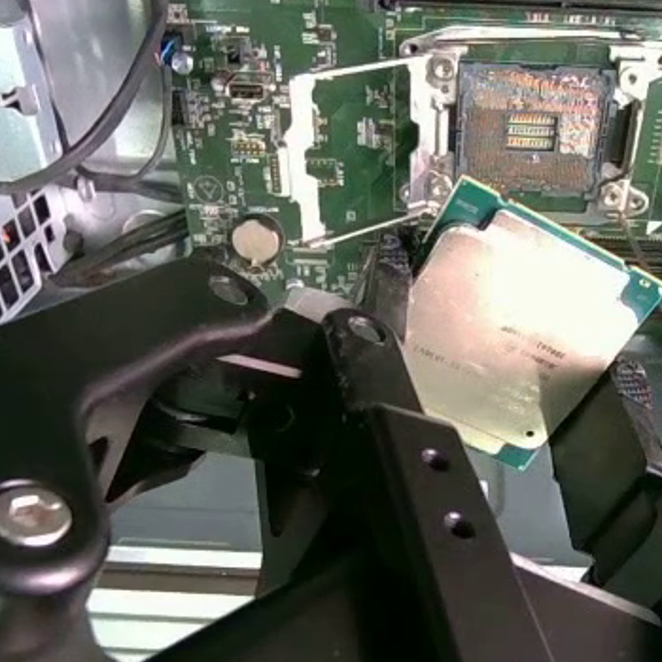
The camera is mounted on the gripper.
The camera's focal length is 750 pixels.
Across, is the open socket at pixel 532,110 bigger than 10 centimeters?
no
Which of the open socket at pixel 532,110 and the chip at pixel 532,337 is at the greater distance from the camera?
Looks like the open socket.
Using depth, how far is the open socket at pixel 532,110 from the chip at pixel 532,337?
It's about 6.8 inches.
